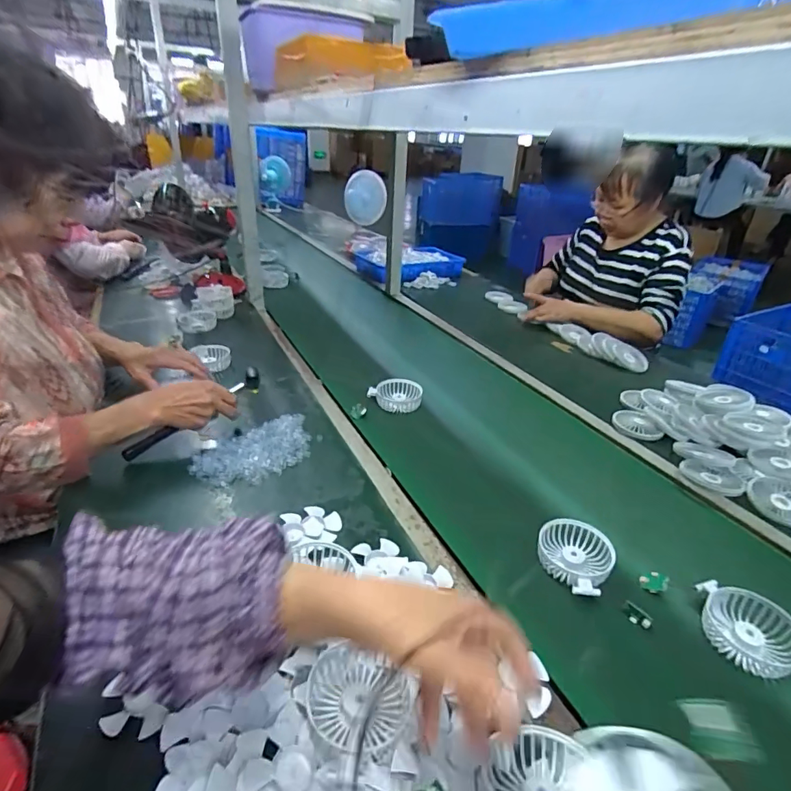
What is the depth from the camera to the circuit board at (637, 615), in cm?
51.7
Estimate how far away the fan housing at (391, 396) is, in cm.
91.6
